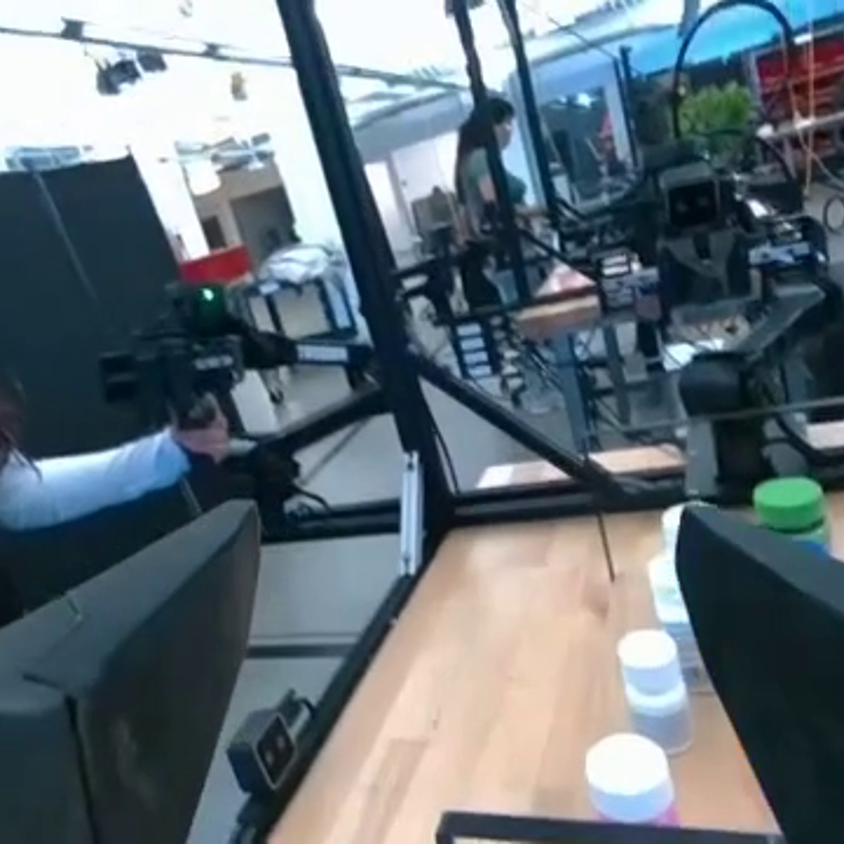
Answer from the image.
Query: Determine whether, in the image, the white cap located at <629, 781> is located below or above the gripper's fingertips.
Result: below
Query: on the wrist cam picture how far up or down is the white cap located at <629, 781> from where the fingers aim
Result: 23.0 centimeters down
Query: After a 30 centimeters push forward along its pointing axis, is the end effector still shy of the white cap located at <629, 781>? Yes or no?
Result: no
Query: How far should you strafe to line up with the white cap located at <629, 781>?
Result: 10.0 centimeters right
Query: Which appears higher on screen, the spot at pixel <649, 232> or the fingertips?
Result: the spot at pixel <649, 232>
